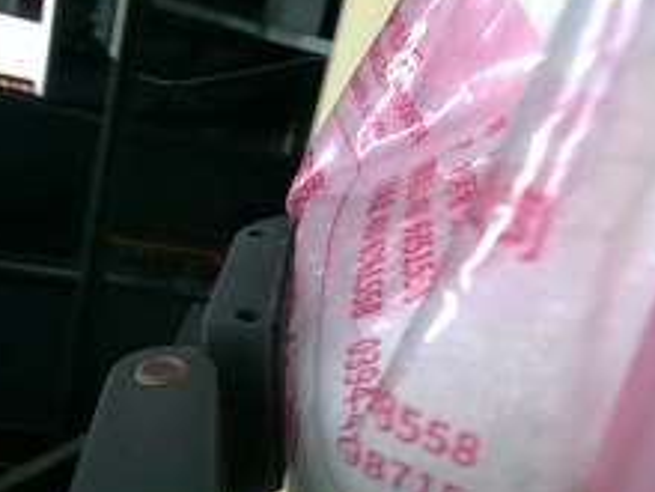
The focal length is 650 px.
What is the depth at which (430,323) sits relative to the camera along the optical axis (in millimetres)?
65

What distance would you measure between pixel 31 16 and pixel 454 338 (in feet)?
6.81

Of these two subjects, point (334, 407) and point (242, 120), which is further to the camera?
point (242, 120)

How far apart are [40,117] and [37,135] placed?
0.06 metres

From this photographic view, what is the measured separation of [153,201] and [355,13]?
143.2 centimetres

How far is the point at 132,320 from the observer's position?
165.0 centimetres

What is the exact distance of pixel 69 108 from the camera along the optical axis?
1.96 metres

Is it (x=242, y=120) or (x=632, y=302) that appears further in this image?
(x=242, y=120)

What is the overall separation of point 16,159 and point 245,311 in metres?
2.26

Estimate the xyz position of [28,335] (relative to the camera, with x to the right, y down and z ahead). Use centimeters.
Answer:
(-81.2, 24.4, 176.4)

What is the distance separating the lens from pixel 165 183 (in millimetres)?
1779

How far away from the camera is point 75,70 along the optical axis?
6.430ft

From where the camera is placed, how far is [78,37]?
6.360 feet

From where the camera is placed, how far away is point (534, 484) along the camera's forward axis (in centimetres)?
5.9

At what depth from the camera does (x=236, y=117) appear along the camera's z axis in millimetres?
2085

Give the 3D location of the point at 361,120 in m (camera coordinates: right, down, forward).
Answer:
(0.006, -0.021, 0.112)

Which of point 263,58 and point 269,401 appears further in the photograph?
point 263,58

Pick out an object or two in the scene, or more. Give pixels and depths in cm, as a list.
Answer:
- bag [459,362]: 6.2 cm
